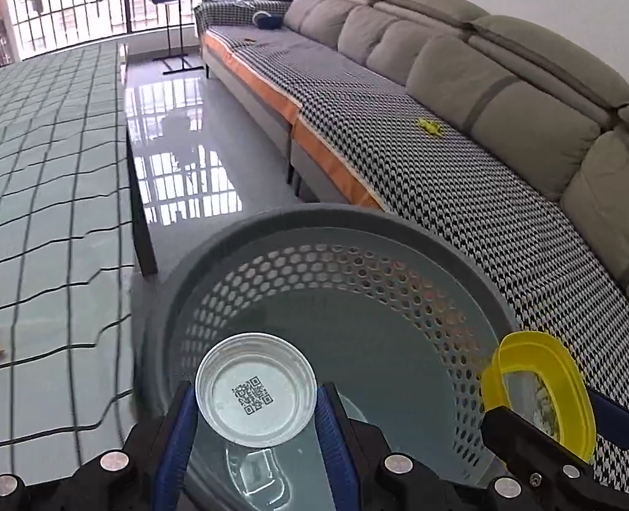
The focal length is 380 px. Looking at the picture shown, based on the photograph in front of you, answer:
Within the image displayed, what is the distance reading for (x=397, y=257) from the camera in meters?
0.32

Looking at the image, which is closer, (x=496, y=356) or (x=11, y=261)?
(x=496, y=356)

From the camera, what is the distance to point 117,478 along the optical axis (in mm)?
58

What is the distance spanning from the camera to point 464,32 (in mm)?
1336

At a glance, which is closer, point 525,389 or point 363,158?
point 525,389

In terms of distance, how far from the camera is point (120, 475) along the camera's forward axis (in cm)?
5.9

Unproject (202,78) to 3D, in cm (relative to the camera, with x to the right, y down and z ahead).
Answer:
(-81.2, -139.9, 260.5)

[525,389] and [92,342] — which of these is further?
[525,389]

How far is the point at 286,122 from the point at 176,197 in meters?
0.56

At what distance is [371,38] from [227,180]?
3.368ft

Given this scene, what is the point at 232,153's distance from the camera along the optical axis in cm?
178.0

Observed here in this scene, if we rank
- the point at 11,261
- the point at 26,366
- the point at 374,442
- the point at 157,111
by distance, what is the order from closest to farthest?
the point at 374,442 → the point at 26,366 → the point at 11,261 → the point at 157,111

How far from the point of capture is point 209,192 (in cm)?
152.8

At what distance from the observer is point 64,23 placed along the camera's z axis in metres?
2.48

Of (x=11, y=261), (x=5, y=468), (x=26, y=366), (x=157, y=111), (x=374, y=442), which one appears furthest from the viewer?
(x=157, y=111)

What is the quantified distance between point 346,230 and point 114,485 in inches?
10.80

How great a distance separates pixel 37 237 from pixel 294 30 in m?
2.51

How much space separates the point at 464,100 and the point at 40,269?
1.35 m

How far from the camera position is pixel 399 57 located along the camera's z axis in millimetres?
1487

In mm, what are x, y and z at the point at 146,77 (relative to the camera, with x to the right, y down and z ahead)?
(-1296, -1497, 2599)

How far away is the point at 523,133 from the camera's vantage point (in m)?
1.04

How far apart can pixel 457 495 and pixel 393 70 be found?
68.52 inches

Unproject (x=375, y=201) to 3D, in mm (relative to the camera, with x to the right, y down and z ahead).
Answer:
(148, -130, 896)
